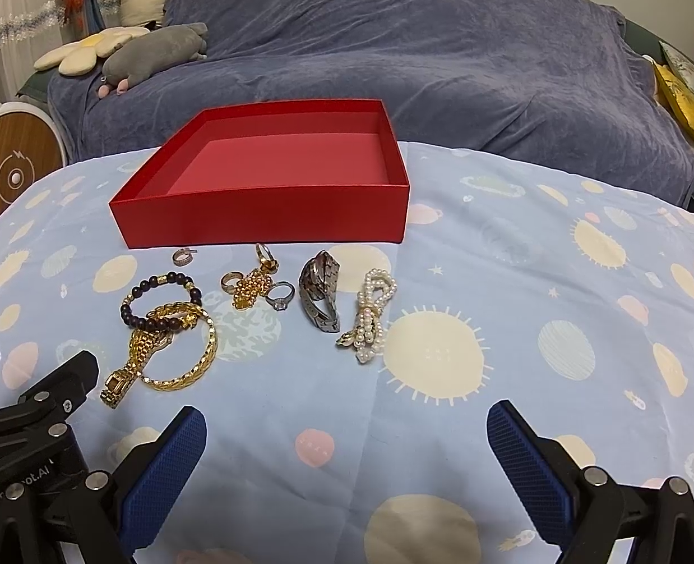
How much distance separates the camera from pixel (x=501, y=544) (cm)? 11.3
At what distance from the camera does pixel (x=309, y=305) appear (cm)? 20.9
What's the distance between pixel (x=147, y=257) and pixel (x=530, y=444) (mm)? 290
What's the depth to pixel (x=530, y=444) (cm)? 7.8
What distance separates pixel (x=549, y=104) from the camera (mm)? 715
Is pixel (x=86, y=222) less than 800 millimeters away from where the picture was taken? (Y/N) Y.
